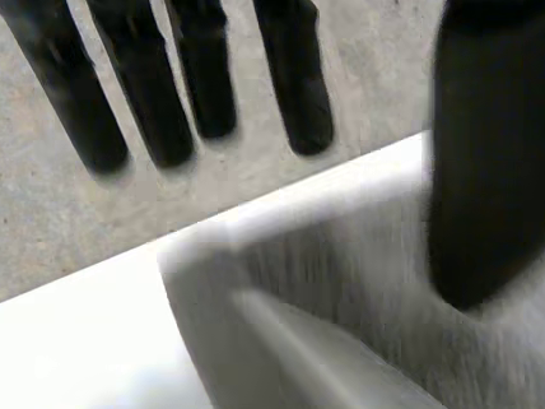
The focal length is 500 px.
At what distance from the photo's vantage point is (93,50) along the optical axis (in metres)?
0.460

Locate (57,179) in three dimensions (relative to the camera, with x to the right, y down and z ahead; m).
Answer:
(-0.198, -0.023, 0.465)

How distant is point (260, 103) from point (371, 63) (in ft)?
0.469

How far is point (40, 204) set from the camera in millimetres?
462

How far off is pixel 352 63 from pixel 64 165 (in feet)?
1.055

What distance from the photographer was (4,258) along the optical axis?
1.495ft

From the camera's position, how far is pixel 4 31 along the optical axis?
0.436 meters

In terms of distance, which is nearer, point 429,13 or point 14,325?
point 14,325

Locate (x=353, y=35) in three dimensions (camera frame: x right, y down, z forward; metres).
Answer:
(0.090, -0.187, 0.560)

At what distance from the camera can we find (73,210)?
18.61 inches

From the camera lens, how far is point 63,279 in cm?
46.6

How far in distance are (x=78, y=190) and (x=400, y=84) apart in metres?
0.375

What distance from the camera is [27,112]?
1.475ft

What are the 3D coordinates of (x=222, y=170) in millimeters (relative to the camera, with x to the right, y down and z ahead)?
(-52, -35, 522)

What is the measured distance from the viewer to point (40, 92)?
1.482 ft

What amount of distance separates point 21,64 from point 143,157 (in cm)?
13.1

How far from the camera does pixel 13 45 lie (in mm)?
440

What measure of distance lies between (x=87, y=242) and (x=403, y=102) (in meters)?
0.385

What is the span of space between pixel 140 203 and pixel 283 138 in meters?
0.165
